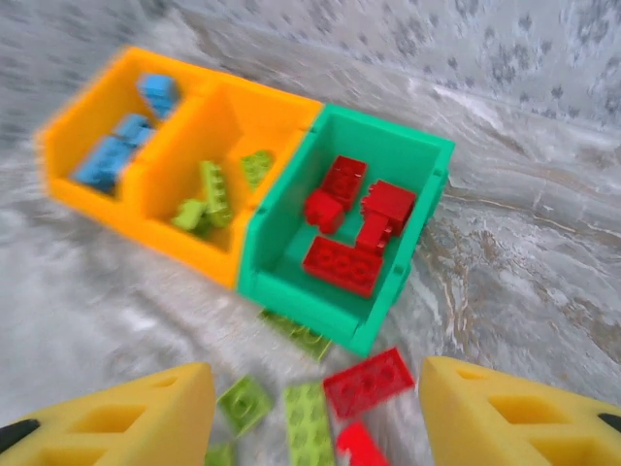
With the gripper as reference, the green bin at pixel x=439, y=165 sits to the right.
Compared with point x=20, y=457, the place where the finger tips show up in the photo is higher.
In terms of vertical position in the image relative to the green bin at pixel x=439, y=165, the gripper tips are further down.
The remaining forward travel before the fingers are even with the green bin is 0.225 m.
